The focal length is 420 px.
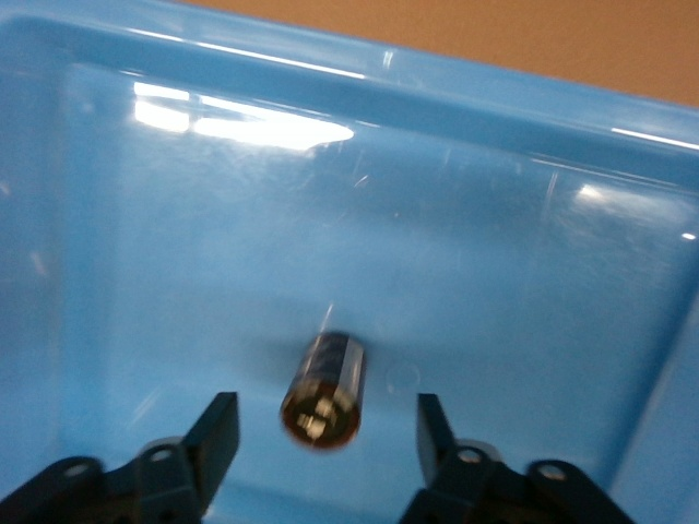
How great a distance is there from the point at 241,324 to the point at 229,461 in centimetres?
6.4

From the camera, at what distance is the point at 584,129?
14.9cm

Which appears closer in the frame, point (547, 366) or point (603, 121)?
point (603, 121)

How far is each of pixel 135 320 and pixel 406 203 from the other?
0.138 m

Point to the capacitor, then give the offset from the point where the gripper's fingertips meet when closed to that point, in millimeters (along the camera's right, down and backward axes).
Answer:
[322, 391], offset (0, -18, 15)

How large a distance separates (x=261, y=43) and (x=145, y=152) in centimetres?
7.2

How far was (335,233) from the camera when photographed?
182 millimetres

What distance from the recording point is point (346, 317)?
192 millimetres

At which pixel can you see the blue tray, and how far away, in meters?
[492, 218], 0.177 meters

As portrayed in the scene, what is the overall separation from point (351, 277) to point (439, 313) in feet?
0.140

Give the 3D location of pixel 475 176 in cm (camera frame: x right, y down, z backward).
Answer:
(5.0, -3.7, -17.3)

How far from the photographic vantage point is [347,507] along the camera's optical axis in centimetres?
21.9

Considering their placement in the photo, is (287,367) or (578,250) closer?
(578,250)

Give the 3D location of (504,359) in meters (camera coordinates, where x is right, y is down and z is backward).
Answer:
(0.069, 0.042, -0.192)

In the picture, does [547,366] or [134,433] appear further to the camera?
[134,433]

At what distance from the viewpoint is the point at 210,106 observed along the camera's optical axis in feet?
0.565

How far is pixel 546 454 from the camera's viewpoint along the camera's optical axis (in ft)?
0.668

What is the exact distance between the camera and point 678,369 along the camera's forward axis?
18.6cm

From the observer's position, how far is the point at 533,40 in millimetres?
159
